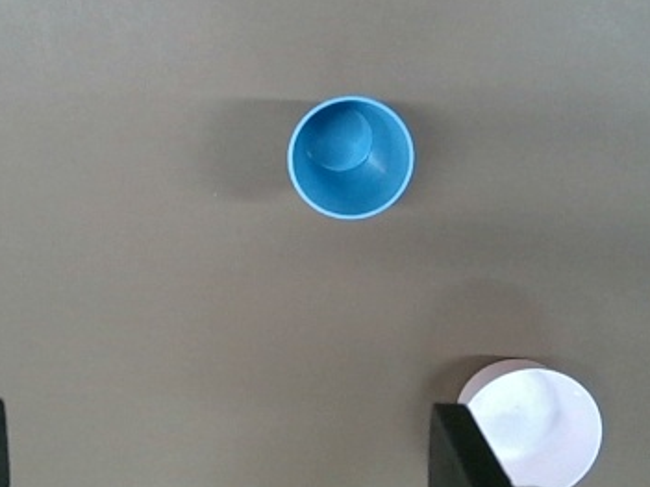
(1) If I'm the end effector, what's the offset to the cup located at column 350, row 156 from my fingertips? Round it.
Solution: Right 0.08 m; up 0.04 m; forward 0.42 m
